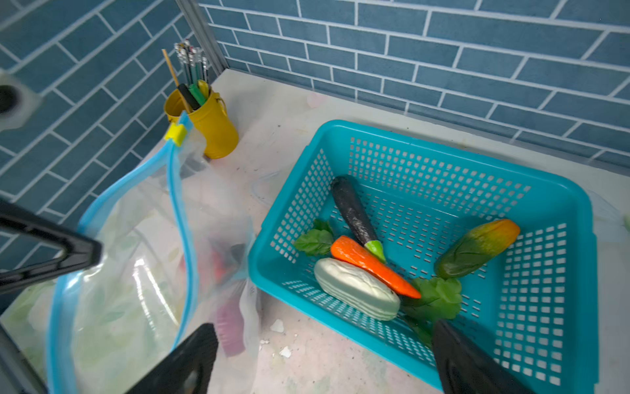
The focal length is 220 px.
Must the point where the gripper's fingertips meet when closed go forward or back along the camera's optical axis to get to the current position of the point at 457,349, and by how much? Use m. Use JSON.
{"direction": "back", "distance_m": 0.019}

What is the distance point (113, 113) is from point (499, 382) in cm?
72.5

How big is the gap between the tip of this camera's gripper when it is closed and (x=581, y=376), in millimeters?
268

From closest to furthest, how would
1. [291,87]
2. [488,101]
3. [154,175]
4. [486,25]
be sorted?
[154,175]
[486,25]
[488,101]
[291,87]

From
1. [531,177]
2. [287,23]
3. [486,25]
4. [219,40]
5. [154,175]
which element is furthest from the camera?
[219,40]

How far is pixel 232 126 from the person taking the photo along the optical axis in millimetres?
495

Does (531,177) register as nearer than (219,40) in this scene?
Yes

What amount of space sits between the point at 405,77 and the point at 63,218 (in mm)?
787

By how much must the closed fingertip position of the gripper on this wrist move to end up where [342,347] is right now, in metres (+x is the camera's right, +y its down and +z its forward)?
(0.033, 0.140, 0.226)

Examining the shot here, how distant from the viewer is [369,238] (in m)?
0.352

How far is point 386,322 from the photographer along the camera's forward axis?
31.6cm

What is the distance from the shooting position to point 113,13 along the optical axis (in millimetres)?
453

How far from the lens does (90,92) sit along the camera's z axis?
46.1 cm

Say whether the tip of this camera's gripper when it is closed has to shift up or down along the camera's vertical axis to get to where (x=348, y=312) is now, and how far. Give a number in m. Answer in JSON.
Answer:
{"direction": "down", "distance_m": 0.078}

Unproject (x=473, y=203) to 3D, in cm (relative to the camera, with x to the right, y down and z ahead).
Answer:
(23.7, -0.4, 34.5)

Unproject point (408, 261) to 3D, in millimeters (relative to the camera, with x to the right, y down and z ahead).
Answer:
(140, 83, 355)

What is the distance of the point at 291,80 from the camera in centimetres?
61.3

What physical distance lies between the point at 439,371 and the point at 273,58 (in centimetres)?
67.1

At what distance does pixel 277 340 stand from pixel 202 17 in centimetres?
73.4

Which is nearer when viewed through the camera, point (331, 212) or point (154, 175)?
point (154, 175)

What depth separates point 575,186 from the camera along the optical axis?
0.872 feet

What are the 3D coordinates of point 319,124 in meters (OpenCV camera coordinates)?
(-0.001, -0.175, 0.509)

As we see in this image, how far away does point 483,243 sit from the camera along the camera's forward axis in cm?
30.0

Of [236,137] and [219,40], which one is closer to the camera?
[236,137]

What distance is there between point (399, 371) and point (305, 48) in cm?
60.6

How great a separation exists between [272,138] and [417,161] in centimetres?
32.3

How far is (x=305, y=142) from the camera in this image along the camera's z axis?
492 millimetres
